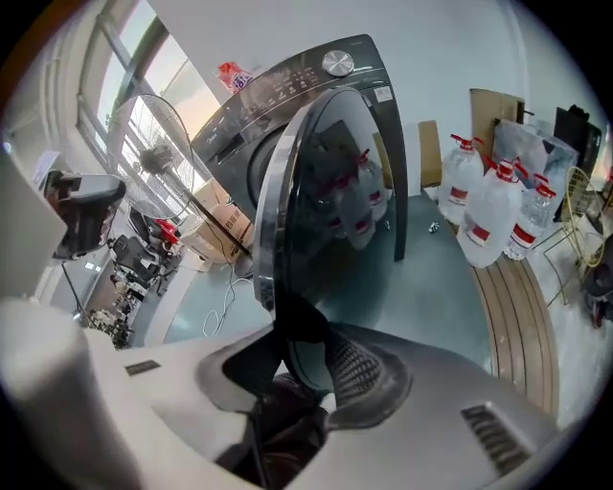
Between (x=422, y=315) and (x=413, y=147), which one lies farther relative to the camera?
(x=413, y=147)

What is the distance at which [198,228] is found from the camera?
1.040 metres

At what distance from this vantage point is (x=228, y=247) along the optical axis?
1.294m

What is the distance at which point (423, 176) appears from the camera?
836 millimetres

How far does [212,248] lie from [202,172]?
1.116 meters

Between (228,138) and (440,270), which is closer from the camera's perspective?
(228,138)

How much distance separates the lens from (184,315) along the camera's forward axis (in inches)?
47.13

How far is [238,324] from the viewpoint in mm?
863

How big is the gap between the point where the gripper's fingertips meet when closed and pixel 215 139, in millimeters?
500

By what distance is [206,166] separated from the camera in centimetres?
39.1

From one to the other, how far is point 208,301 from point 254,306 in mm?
615

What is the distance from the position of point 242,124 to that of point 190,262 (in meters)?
2.398

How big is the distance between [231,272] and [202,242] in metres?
0.378

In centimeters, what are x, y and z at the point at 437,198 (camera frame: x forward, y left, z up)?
(86.7, -102.3, 40.1)

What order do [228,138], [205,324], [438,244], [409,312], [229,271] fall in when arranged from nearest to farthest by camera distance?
[228,138] < [409,312] < [438,244] < [205,324] < [229,271]

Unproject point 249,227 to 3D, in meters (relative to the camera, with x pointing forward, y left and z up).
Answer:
(1.570, 0.642, 0.255)

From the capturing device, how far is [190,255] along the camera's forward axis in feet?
6.923

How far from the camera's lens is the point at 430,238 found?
634mm

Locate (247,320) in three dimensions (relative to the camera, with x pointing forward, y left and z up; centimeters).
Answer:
(85.6, 38.2, -46.0)

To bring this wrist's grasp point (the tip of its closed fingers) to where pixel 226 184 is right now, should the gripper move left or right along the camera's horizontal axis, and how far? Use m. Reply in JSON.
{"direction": "left", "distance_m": 0.269}

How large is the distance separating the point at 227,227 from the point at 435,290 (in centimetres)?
160.6

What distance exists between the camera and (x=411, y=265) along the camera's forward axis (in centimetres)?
61.0

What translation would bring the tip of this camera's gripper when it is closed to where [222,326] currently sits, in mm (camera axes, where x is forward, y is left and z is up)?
(798, 605, -513)

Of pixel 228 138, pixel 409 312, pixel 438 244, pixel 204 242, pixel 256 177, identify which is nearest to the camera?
pixel 228 138

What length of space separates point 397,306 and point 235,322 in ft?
3.228

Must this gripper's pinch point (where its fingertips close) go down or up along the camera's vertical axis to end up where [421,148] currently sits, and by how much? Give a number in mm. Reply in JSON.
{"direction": "up", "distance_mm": 739}
